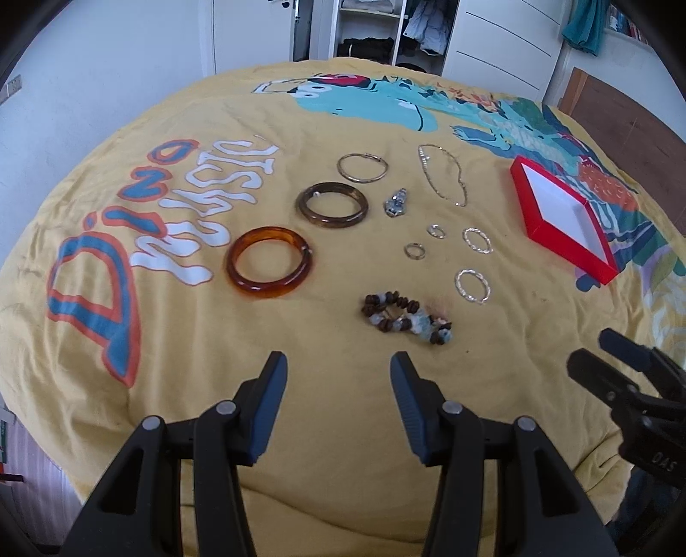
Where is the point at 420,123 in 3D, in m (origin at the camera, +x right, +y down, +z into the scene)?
(0.169, -0.346, 0.454)

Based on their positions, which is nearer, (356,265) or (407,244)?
(356,265)

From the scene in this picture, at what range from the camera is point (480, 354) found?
0.19 m

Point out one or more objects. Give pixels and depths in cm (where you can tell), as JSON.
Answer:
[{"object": "wooden headboard panel", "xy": [630, 124]}, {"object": "chain necklace", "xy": [444, 174]}, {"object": "dark brown bangle", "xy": [331, 205]}, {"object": "open red box", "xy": [562, 214]}, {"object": "small watch", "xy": [395, 202], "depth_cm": 29.5}, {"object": "yellow printed bedspread", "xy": [326, 266], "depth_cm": 22.7}]

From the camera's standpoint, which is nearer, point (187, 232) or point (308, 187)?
point (187, 232)

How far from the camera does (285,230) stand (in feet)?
0.79

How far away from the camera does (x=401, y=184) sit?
0.32 metres

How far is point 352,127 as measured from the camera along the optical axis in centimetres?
39.7

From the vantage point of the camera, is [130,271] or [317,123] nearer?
[130,271]

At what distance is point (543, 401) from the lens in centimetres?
16.9

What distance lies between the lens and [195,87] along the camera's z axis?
631 millimetres

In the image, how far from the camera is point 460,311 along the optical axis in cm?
21.5

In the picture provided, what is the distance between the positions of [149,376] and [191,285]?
0.268ft

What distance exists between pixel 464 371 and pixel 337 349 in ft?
0.33

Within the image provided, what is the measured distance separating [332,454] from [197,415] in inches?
3.68

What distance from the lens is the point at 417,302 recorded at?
8.02 inches

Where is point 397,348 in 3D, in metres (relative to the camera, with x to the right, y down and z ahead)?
(0.043, 0.044, 0.189)

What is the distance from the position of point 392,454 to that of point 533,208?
35.5 centimetres
